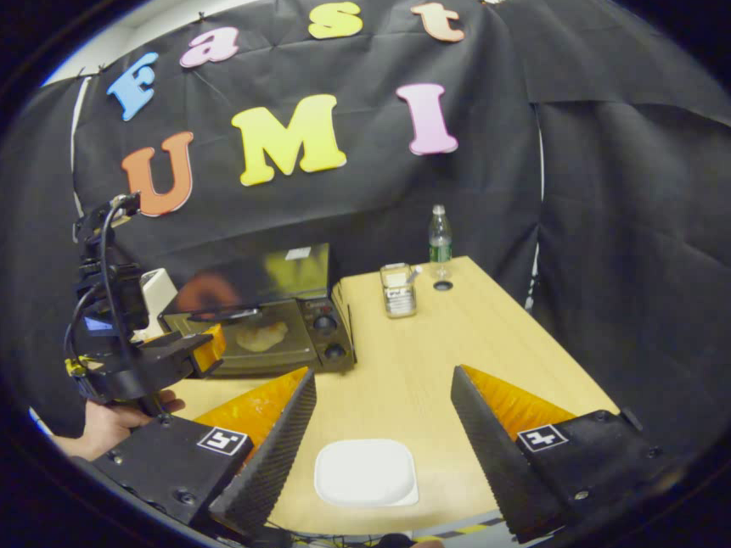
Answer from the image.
What's nearer the camera in this picture, the bare white plate at column 366, row 472 or the counter at column 429, row 364? -> the bare white plate
What is the depth value of the surface at column 514, row 99? -> 727 mm
Next, the distance between the counter at column 429, row 364 and the bare white plate at column 366, row 472. -> 256 mm
Checking: how far is the surface at column 485, row 274 from my camera right now? -> 727 mm
Estimate depth: the surface at column 402, row 240. -> 924 mm
Compute the depth of the surface at column 316, row 225 in camera coordinates. -> 870 mm
what depth is the surface at column 464, row 345 at -> 492 mm
